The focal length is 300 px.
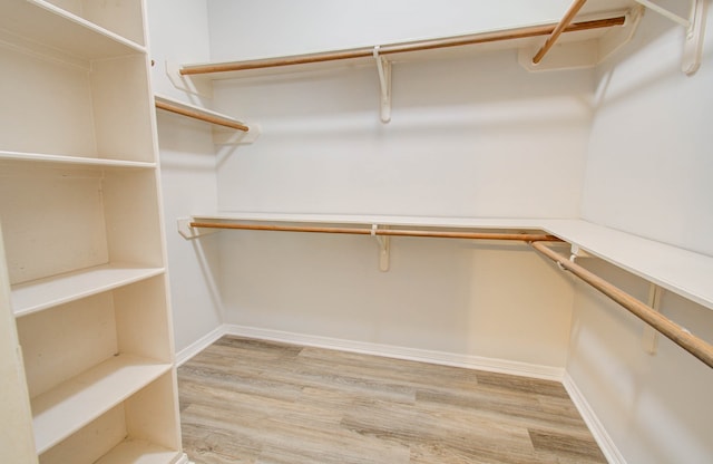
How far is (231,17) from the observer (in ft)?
6.93

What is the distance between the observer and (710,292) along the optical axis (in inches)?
24.4

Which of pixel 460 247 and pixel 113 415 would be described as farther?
pixel 460 247

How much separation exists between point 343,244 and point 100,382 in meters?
1.40

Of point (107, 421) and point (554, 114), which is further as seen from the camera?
point (554, 114)

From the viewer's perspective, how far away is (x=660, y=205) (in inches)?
44.1

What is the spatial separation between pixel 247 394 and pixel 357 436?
0.69 m

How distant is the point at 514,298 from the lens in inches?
74.4

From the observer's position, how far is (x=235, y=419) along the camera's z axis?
1.56 metres

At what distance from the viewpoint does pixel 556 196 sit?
1746mm

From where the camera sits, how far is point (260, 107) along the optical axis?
214 centimetres

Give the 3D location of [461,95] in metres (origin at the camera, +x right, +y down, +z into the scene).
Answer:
(0.62, -0.81, 1.80)

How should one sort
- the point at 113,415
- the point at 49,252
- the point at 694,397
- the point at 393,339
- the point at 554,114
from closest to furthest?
1. the point at 694,397
2. the point at 49,252
3. the point at 113,415
4. the point at 554,114
5. the point at 393,339

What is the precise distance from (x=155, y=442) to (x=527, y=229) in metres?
2.00

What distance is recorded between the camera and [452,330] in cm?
201

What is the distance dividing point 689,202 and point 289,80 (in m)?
2.09

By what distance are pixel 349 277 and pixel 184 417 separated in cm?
120

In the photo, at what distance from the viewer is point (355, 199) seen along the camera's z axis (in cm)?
205

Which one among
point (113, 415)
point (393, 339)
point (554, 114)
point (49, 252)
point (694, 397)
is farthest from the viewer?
point (393, 339)

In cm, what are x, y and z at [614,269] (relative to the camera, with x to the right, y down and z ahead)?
(114, 17, 135)

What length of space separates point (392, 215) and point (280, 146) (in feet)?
3.05

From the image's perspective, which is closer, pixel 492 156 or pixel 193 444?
pixel 193 444

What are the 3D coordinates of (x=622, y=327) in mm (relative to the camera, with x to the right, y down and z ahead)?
(1138, 408, 1306)
